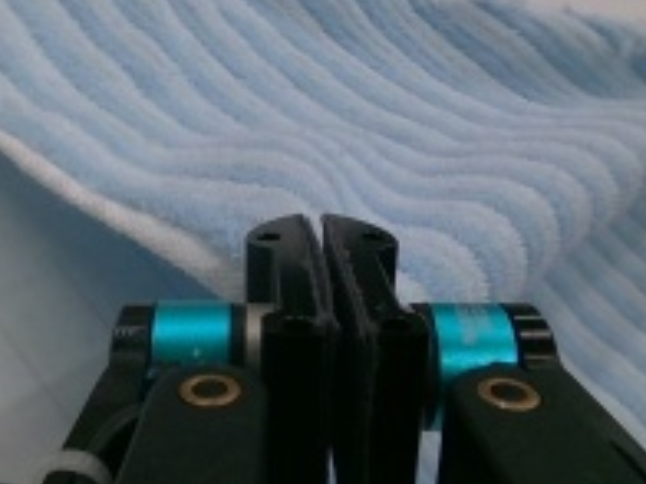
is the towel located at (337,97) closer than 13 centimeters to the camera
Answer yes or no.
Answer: No
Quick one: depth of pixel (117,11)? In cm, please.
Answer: Roughly 22.0 centimeters
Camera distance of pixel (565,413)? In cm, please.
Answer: Roughly 7.1 centimeters
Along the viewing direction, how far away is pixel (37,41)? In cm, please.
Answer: Roughly 19.8 centimeters
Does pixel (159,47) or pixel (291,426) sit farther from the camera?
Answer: Pixel (159,47)
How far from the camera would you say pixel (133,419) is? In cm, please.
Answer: Roughly 7.4 centimeters
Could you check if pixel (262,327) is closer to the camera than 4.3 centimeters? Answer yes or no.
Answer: No
